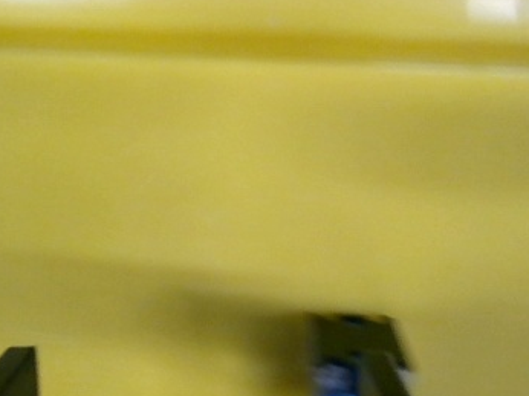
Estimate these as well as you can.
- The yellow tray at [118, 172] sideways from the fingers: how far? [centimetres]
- 3.1 cm left
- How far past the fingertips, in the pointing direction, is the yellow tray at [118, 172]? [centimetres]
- 4.6 cm
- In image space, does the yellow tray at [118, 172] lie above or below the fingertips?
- above
